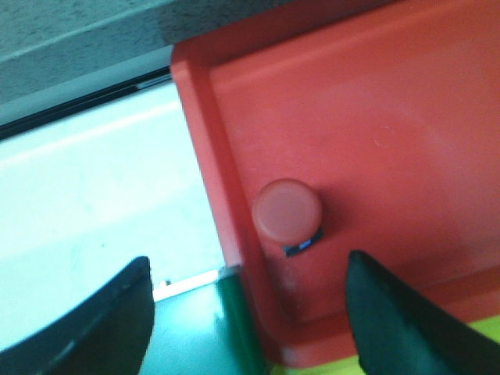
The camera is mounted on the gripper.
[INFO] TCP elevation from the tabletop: 166 mm.
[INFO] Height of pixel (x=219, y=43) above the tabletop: 29 mm.
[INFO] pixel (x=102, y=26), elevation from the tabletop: 94 mm.
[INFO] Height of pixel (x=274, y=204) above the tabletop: 80 mm.
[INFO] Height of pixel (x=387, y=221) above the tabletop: 0 mm.
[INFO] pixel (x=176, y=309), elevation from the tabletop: 71 mm.
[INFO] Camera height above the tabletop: 286 mm.
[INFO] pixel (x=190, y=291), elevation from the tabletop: 71 mm.
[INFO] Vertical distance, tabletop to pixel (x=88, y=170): 0 mm.
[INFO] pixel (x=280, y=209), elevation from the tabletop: 80 mm.
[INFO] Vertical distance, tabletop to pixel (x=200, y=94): 25 mm.
